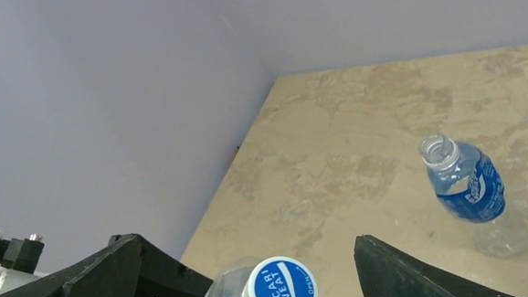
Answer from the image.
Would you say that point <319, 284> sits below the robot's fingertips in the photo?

Yes.

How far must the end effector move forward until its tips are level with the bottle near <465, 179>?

16.4 cm from the fingertips.

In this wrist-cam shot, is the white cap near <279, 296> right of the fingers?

yes

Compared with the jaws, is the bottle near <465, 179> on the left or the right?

My answer: right.

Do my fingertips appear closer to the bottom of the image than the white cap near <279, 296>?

No.

